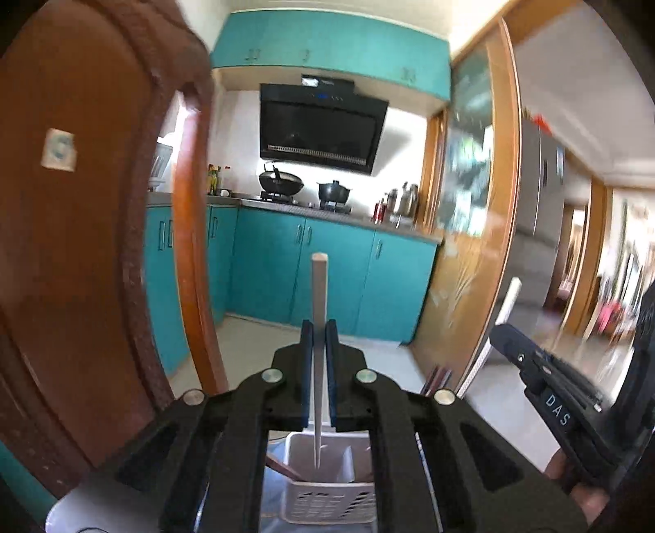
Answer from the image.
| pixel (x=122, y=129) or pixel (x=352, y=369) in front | pixel (x=352, y=369) |
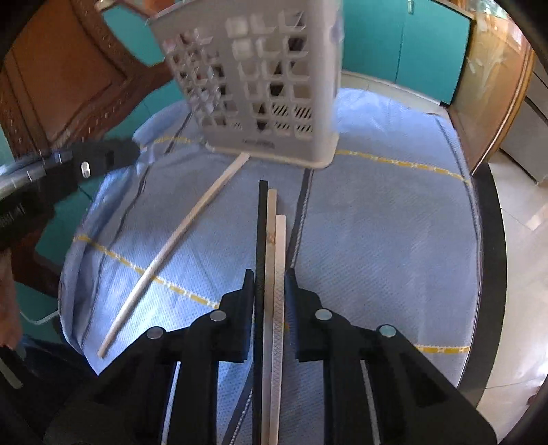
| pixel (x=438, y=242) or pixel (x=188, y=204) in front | pixel (x=438, y=242) |
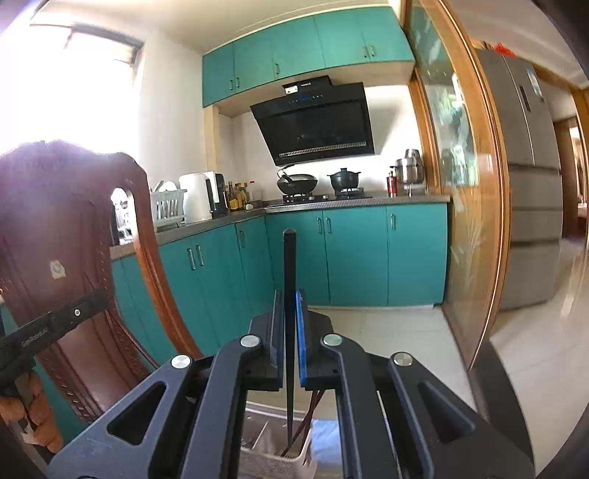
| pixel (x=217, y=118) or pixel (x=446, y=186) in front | pixel (x=446, y=186) |
